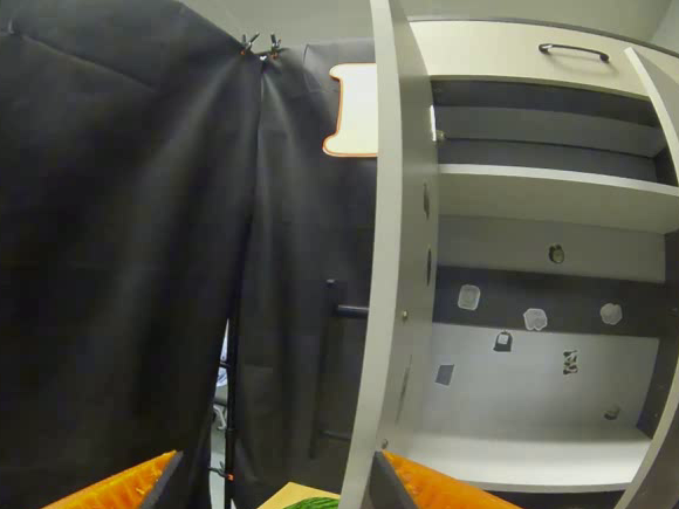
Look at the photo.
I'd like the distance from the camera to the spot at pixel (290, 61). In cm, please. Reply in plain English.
Looks like 92.8 cm.

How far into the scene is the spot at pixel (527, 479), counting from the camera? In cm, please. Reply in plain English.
Maybe 37.7 cm.

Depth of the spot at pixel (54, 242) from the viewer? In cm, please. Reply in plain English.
Approximately 41.0 cm.

